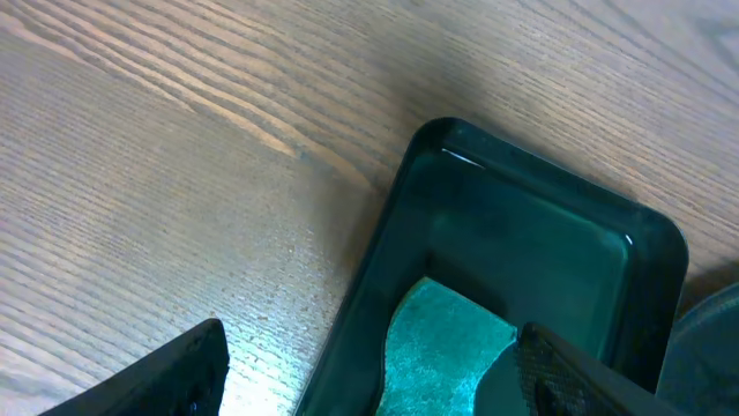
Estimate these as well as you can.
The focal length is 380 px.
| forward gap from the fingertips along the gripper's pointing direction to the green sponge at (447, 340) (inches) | 3.5 |
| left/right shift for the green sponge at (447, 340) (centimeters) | 4.4 to the right |
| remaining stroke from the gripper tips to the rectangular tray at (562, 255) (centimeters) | 15.1 |
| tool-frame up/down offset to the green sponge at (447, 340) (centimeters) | 8.9 down |
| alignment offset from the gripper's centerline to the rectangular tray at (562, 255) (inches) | 5.3 to the right and 2.9 down |
